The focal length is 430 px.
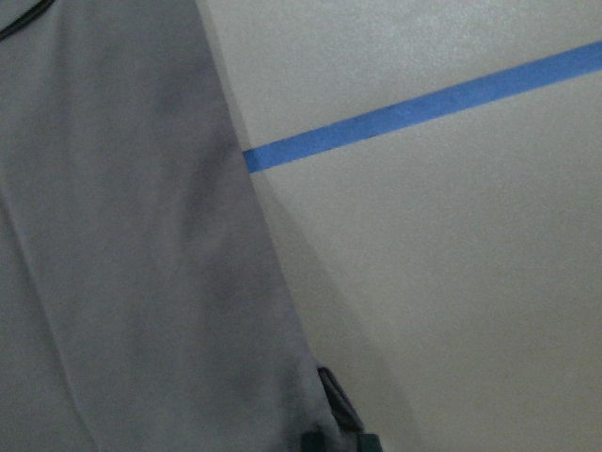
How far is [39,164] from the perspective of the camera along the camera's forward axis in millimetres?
205

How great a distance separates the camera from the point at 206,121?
0.614 ft

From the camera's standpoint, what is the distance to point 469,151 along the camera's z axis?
0.163 m

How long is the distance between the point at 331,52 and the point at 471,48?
5.4cm

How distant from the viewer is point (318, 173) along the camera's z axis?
17.6cm

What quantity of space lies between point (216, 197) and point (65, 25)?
0.116 metres

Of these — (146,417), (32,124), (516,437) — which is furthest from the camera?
(32,124)

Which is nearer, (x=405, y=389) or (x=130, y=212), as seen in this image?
(x=405, y=389)

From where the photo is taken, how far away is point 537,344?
0.154 meters

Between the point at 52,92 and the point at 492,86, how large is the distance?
196 millimetres

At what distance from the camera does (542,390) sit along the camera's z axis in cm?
15.3

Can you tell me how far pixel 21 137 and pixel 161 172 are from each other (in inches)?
3.09

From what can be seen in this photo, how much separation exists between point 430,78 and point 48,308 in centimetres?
19.3

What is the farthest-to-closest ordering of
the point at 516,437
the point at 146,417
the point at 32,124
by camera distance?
the point at 32,124, the point at 146,417, the point at 516,437

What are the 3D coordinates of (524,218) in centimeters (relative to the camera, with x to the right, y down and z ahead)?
(8.0, -0.2, 15.7)

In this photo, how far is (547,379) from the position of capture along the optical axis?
0.500 feet

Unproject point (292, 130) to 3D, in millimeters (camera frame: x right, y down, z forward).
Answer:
(-4, -39, 179)

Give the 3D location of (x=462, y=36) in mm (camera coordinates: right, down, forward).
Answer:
(61, -72, 166)

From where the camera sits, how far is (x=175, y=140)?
19.0 cm

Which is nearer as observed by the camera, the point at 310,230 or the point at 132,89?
the point at 310,230

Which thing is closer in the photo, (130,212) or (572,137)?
(572,137)

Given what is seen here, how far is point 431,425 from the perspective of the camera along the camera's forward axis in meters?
0.160

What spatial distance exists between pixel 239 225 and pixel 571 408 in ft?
0.456
